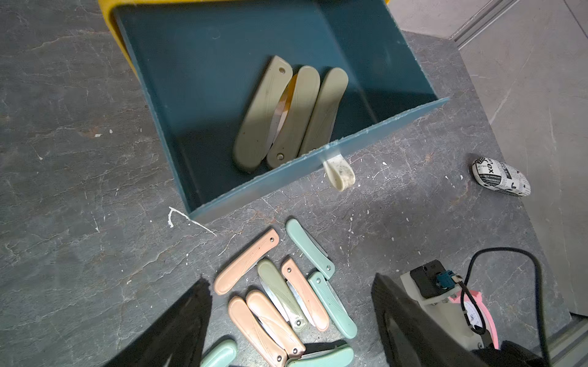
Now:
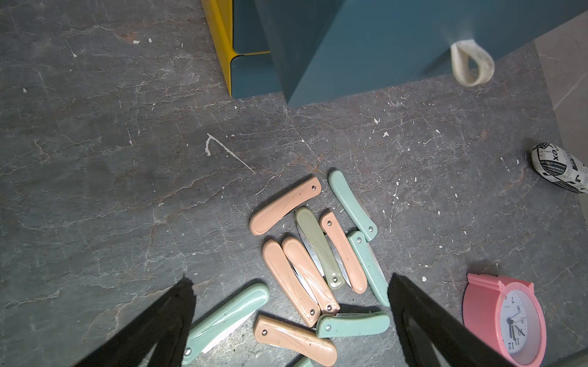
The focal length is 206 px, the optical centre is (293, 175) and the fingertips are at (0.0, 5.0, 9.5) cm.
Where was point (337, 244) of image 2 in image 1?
[298, 288]
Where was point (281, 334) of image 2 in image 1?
out of view
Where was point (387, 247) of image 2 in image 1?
[346, 281]
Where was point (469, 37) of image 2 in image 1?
[335, 154]
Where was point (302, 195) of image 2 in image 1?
[261, 248]
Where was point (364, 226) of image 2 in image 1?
[322, 266]
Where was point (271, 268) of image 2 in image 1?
[236, 324]
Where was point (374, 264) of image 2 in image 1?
[334, 301]
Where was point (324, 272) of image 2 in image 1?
[288, 317]
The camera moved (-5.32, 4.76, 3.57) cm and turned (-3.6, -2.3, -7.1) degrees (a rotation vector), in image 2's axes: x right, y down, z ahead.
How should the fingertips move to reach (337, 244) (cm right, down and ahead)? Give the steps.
Same point in image 1: (298, 288)
Lens distortion: small
Corrected for the turn = (298, 288) rotated by (3.6, 2.3, 7.1) degrees = (293, 272)
Shift in x = 293 - 337 = -44 px
Pixels from centre = 293 - 293 = 0 px
Depth = (focal length * move right - pixels from centre * move ahead) / shift = (206 * (-5.32) - 0 * 3.57) / (-44) = (-1095.92 - 0) / (-44) = -1095.92 / (-44) = 24.9 cm
Right of the camera ~ 5.4 cm
Down from the camera ~ 7.9 cm
From the fingertips = (right, down, depth) - fingertips = (5.4, 7.9, 24.9) - (0.0, 5.0, 9.5) = (5.4, 2.9, 15.4) cm
Between the fingers? no
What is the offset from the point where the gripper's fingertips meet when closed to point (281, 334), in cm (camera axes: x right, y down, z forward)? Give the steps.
Same point in image 1: out of view, so can't triangulate
Depth ~ 21.9 cm
Right of the camera ~ -1.3 cm
Down from the camera ~ 15.9 cm
From the fingertips = (right, down, depth) - fingertips = (-1.3, 15.9, 21.9) - (0.0, 5.0, 9.5) = (-1.3, 10.9, 12.4) cm
Between the fingers? no
